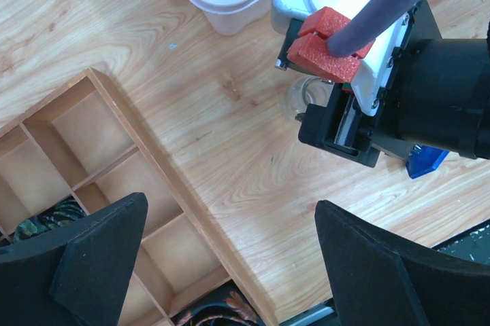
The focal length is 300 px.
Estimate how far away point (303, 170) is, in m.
0.346
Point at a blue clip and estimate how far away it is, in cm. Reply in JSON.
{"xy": [427, 164], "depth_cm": 30.4}
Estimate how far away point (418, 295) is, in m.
0.066
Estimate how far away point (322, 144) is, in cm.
15.7
